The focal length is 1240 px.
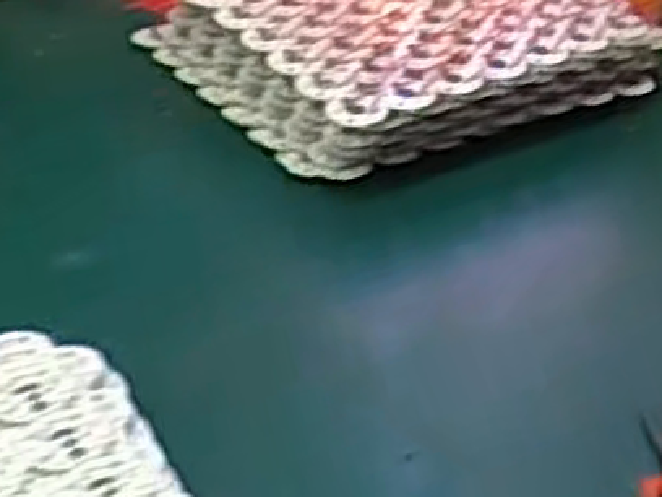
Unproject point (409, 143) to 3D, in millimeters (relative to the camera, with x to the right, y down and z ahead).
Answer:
(43, -57, 664)

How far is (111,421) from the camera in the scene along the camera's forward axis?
1.550 ft

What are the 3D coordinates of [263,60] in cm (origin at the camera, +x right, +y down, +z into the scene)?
(-3.6, -10.3, 68.6)

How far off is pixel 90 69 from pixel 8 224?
6.57 inches

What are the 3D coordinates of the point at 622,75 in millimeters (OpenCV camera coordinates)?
(173, -103, 714)

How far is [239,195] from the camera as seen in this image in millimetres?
656

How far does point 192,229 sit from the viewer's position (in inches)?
25.15

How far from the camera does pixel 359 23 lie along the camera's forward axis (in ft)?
2.294

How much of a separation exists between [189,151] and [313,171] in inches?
3.01

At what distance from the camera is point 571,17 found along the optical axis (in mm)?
700

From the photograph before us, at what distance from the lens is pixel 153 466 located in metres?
0.454

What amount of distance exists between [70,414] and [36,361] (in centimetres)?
3.4

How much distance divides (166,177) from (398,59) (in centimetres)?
13.7

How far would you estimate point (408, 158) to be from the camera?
0.671 m

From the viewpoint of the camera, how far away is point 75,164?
686 millimetres

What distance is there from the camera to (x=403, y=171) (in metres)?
0.683

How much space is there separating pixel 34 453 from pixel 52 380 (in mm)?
38
